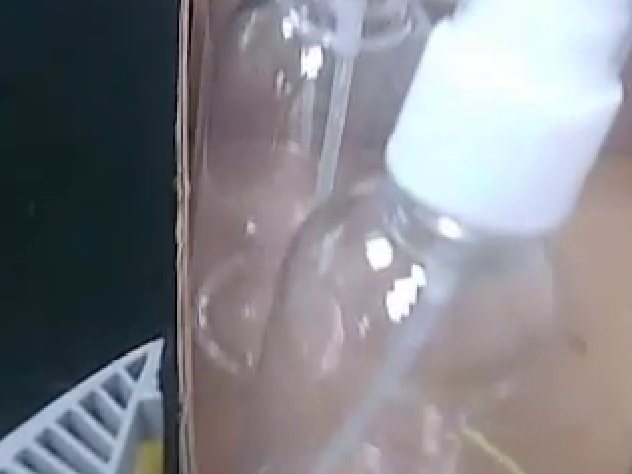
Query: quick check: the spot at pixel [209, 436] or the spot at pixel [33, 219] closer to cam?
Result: spot at pixel [209, 436]
